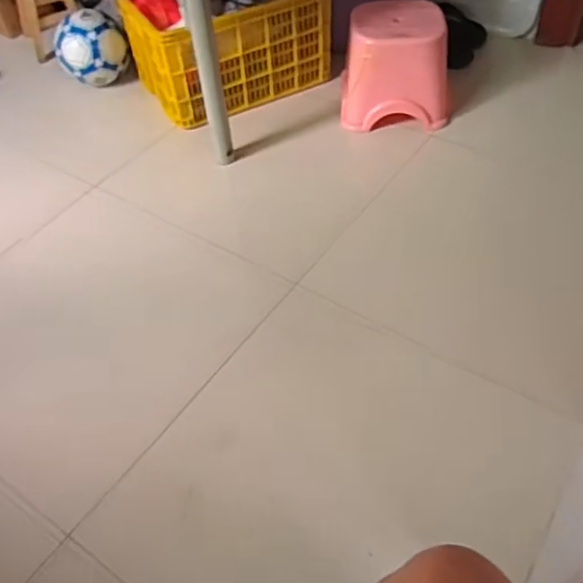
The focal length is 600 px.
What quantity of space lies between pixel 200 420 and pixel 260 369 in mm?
144

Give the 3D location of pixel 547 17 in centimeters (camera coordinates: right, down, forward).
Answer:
(70.0, -74.9, 161.7)

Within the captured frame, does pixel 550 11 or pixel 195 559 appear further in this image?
pixel 550 11

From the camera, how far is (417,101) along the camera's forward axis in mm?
1417

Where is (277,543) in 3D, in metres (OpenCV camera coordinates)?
(-0.022, 0.397, 0.934)

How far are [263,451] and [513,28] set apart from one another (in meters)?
1.418

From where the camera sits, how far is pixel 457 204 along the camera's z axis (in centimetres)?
146.3

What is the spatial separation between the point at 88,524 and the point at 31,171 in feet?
4.343

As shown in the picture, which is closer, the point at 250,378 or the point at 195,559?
the point at 195,559

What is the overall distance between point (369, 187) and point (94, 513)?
38.84 inches

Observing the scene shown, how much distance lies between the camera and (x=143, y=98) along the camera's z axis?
69.19 inches

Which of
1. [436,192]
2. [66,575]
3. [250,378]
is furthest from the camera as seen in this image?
[436,192]

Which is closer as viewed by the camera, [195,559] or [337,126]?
[195,559]

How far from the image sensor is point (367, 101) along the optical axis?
4.708ft

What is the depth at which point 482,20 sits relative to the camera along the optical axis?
1.728m

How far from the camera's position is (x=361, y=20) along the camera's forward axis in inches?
57.43

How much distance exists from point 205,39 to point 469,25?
82.4 centimetres

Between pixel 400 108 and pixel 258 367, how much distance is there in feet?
2.447

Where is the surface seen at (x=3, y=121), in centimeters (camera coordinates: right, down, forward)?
(-90.0, -53.1, 187.8)

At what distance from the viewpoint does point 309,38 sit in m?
1.548

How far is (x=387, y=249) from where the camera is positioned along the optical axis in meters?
1.392

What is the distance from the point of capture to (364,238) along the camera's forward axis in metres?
1.351

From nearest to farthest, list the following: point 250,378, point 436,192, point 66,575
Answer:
point 66,575, point 250,378, point 436,192
